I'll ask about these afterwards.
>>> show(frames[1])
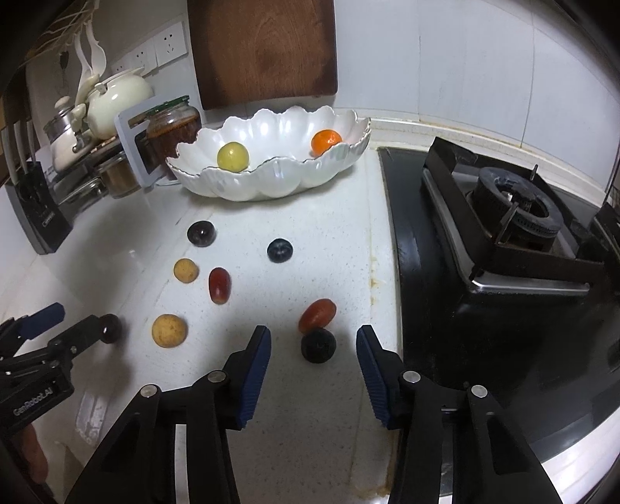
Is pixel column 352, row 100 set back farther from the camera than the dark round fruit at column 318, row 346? Yes.
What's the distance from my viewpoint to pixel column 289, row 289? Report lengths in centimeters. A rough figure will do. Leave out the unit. 18
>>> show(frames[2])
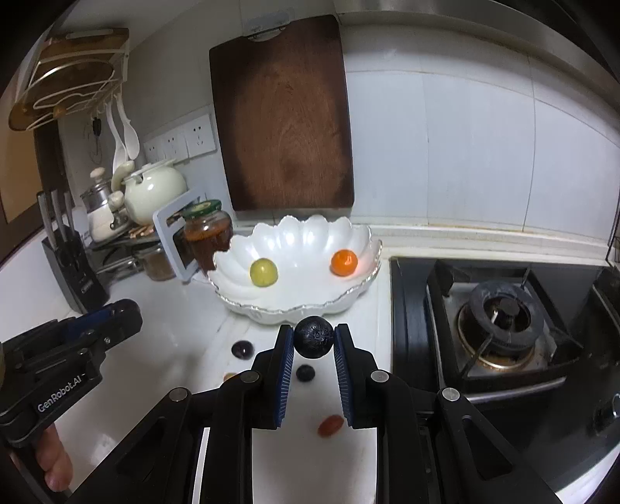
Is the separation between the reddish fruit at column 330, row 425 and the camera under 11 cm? No.
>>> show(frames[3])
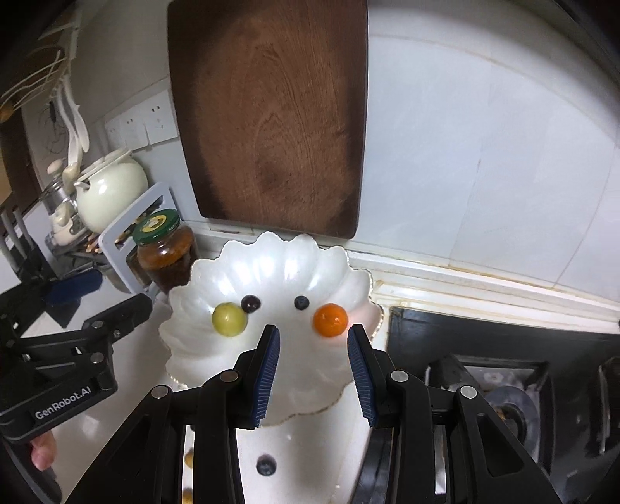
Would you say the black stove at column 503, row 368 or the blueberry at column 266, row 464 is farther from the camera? black stove
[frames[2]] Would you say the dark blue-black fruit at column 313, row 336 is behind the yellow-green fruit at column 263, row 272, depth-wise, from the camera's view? No.
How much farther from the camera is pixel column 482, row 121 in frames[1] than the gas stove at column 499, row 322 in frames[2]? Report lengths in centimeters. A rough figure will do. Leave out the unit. 9
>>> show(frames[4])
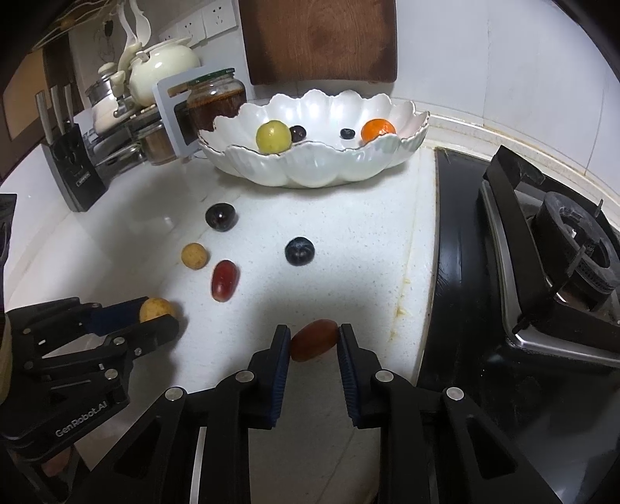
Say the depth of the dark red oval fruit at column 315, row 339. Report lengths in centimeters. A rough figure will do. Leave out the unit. 12
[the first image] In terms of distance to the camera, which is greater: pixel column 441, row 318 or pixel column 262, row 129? pixel column 262, row 129
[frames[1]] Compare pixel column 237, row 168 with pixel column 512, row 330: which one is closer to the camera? pixel column 512, row 330
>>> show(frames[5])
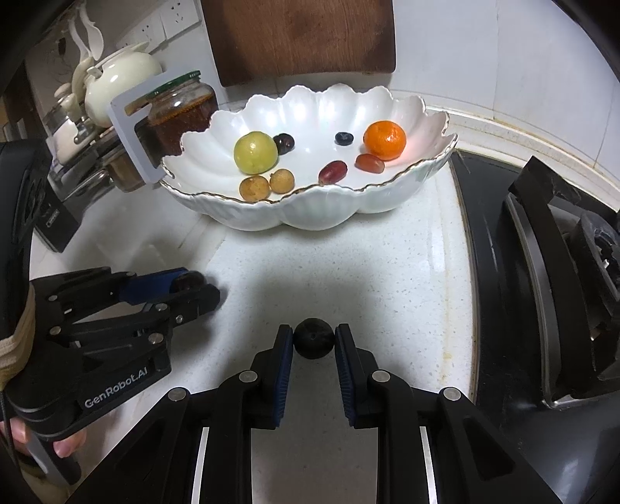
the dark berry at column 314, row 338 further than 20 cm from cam No.
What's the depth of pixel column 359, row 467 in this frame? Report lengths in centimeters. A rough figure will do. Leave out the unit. 9
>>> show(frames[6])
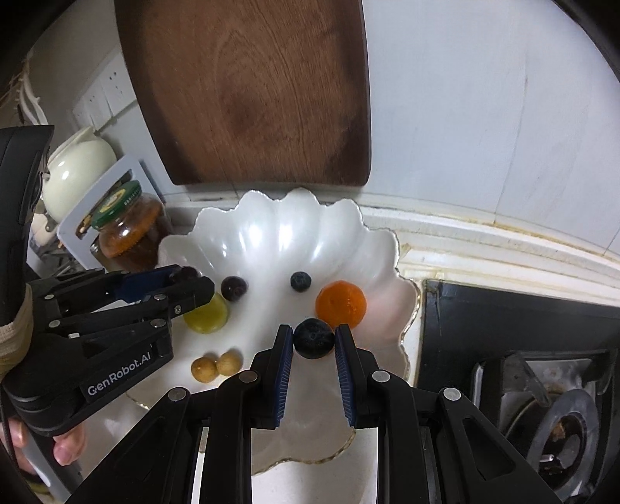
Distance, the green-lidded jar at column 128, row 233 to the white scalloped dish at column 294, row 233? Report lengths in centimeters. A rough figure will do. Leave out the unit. 20
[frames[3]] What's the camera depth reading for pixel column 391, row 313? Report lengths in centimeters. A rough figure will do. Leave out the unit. 33
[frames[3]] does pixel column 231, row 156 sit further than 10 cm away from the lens Yes.
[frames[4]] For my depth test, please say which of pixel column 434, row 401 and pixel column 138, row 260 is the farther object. pixel column 138, row 260
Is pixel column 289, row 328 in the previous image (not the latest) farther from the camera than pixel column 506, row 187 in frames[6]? No.
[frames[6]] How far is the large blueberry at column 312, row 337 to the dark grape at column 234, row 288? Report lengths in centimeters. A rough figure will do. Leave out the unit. 15
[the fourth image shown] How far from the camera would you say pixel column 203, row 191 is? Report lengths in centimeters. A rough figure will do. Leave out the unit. 27
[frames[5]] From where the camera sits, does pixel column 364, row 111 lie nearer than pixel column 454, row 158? No.
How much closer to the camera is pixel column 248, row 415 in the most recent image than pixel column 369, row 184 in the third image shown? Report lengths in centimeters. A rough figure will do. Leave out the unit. 23
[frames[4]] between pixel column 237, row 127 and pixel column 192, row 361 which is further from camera pixel column 237, row 127
